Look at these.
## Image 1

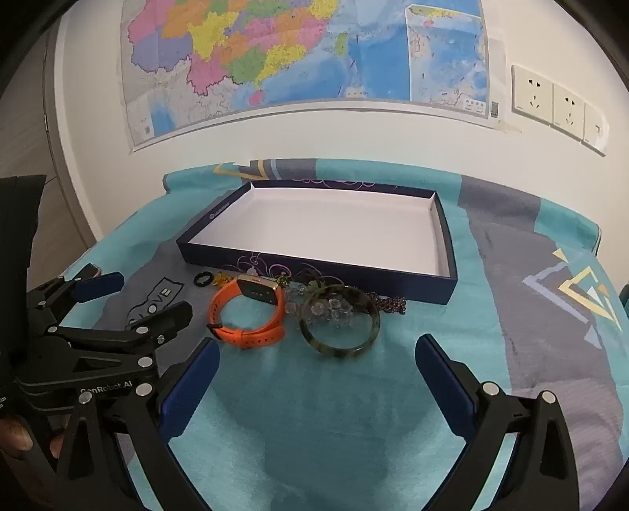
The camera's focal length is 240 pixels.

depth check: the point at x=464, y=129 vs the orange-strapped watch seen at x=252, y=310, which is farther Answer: the point at x=464, y=129
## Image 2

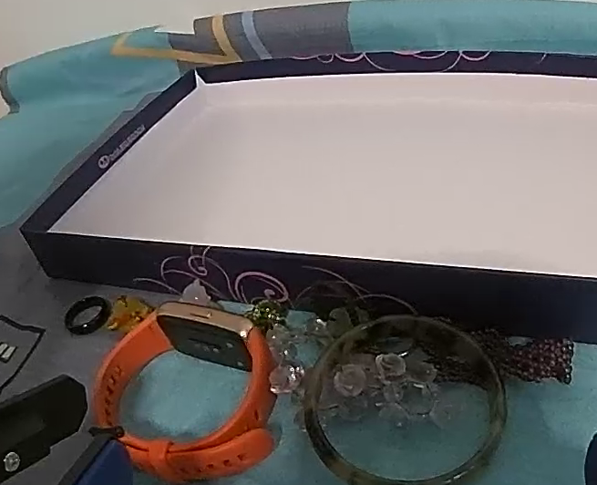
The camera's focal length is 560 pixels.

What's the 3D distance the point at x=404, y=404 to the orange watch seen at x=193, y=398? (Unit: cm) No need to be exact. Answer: approx. 8 cm
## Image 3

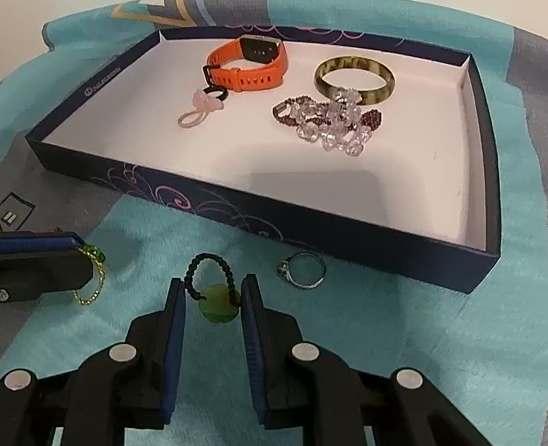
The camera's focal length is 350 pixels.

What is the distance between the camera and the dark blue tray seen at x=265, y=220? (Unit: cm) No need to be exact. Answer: approx. 16 cm
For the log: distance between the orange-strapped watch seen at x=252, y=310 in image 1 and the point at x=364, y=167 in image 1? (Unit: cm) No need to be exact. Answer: approx. 30 cm
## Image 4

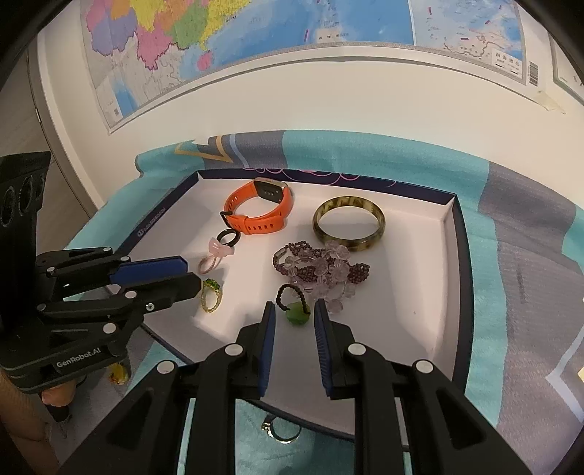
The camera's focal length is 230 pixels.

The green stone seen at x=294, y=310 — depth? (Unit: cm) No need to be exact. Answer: approx. 13 cm
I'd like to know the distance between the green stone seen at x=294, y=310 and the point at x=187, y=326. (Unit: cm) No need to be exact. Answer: approx. 8 cm
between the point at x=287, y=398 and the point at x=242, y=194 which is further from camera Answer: the point at x=242, y=194
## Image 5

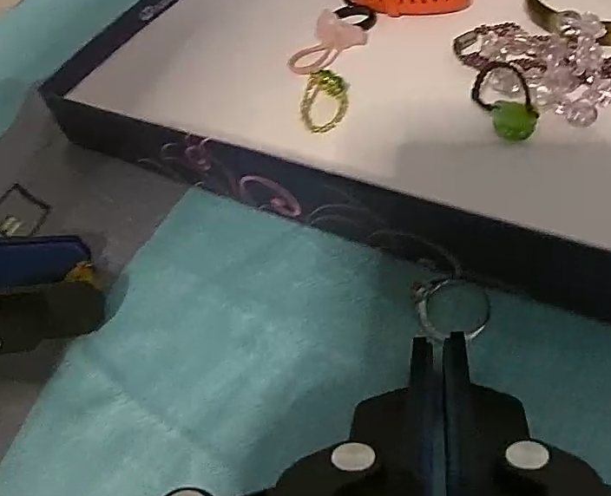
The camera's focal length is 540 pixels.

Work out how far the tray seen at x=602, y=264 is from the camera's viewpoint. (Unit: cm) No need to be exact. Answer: approx. 10 cm
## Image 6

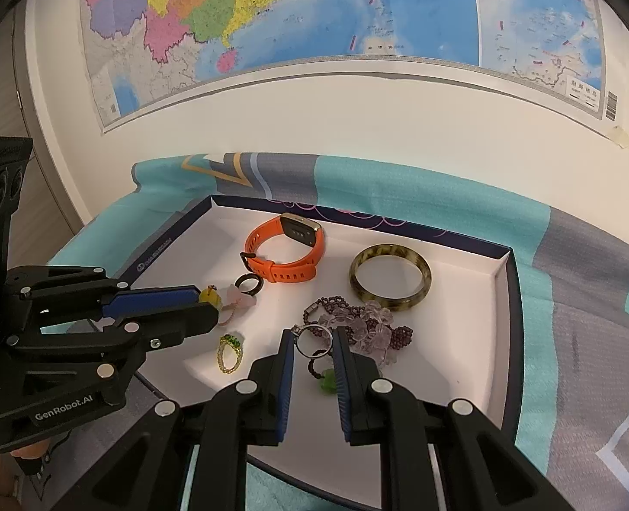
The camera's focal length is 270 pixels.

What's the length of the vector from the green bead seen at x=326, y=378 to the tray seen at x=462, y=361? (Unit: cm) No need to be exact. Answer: approx. 9 cm
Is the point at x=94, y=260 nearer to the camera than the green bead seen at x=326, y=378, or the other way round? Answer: the green bead seen at x=326, y=378
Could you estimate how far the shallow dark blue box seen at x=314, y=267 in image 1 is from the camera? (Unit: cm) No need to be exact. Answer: approx. 21 cm
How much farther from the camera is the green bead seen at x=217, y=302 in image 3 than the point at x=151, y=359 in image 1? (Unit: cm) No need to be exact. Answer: 4 cm
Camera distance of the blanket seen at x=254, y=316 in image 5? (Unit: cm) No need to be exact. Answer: approx. 15 cm
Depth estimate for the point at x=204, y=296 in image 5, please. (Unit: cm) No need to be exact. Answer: approx. 16 cm
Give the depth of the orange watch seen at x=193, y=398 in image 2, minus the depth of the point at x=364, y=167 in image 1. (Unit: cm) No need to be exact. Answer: -18 cm
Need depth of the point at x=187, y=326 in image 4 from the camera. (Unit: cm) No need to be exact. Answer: approx. 15 cm
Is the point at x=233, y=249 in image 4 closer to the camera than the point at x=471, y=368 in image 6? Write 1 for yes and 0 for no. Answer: 0
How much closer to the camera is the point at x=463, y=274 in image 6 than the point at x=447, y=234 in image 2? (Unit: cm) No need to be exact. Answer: 4 cm
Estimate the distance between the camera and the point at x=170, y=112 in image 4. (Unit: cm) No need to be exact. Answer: approx. 32 cm
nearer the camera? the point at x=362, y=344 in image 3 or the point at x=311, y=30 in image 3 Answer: the point at x=362, y=344 in image 3
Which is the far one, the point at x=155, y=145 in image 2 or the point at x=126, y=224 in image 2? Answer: the point at x=155, y=145 in image 2
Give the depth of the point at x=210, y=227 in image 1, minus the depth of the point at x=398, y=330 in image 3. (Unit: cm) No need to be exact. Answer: 17 cm
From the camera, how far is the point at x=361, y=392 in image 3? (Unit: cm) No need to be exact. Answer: approx. 7 cm
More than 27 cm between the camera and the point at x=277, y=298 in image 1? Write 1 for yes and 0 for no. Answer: 0
